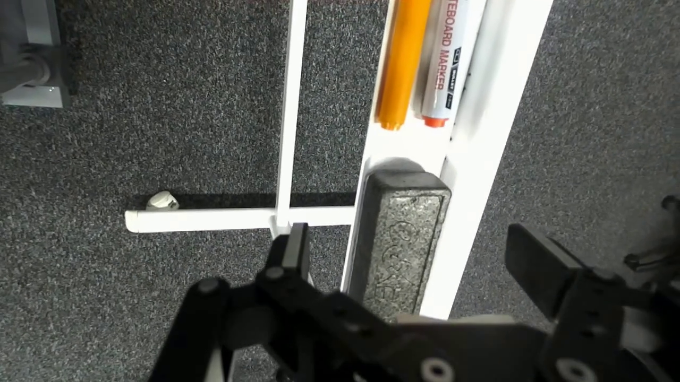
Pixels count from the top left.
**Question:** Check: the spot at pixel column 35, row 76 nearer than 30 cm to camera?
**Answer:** No.

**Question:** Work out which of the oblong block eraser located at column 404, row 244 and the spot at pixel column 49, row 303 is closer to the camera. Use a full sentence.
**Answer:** From the camera's viewpoint, the closer of the oblong block eraser located at column 404, row 244 and the spot at pixel column 49, row 303 is the oblong block eraser located at column 404, row 244.

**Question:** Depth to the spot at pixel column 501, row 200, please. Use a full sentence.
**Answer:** The spot at pixel column 501, row 200 is at a depth of 138.1 cm.

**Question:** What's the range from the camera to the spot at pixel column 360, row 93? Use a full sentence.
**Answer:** From the lens, the spot at pixel column 360, row 93 is about 104.0 cm away.

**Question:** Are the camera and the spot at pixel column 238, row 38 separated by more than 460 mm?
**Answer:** Yes.

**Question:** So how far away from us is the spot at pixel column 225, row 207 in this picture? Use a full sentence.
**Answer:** From where the picture was taken, the spot at pixel column 225, row 207 is about 106.2 cm away.

